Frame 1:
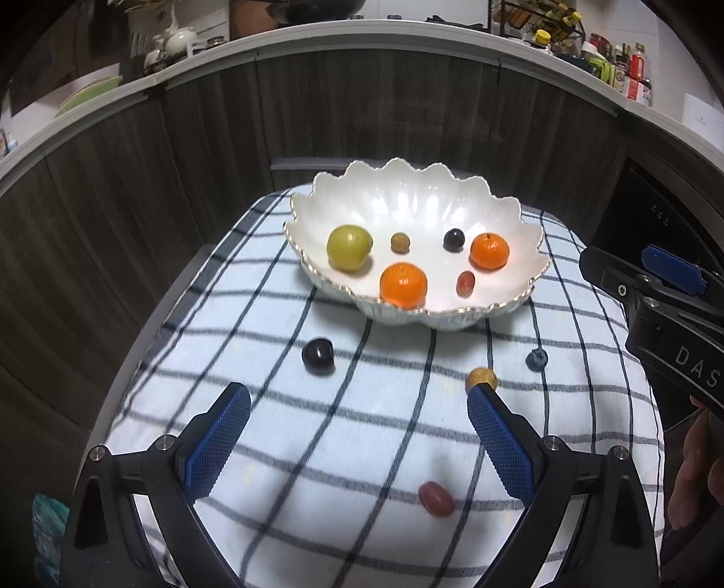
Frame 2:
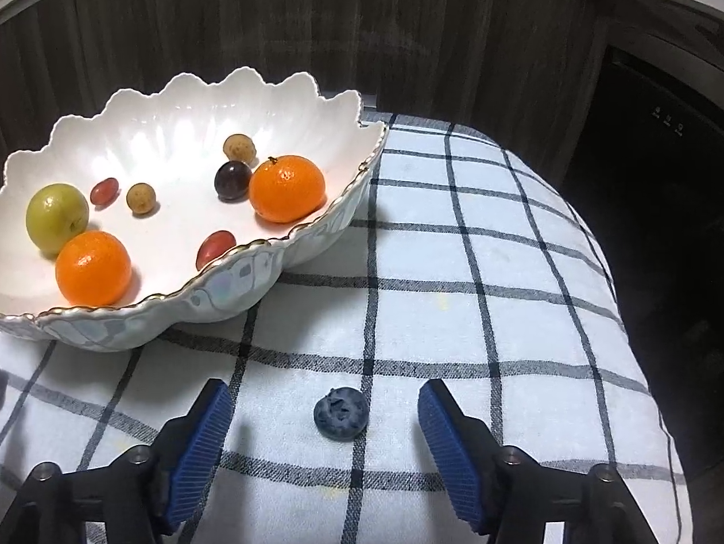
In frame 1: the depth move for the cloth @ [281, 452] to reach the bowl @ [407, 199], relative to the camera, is farther
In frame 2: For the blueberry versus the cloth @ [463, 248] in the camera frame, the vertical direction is down.
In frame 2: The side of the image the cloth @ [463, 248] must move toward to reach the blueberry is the left.
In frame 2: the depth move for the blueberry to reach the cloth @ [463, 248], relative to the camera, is farther
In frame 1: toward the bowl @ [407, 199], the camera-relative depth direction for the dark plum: farther
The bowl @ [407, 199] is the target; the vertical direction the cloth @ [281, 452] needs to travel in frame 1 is up.
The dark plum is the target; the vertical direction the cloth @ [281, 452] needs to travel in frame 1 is up.
